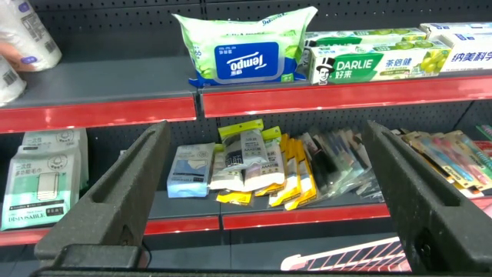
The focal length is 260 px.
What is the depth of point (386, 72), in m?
0.412
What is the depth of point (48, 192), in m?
0.714
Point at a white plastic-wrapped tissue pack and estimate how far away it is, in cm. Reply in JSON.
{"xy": [29, 50], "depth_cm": 46.7}
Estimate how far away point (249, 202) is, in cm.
74.8
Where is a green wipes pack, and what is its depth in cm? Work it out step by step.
Pixel: (243, 52)
Endpoints: (188, 50), (303, 44)
Apparent span = √((303 - 188)² + (50 - 44)²) = 115 px
Actual span ≈ 17.0 cm
Distance = focal length · actual span / apparent span = 260 · 17.0 / 115 = 38.4 cm
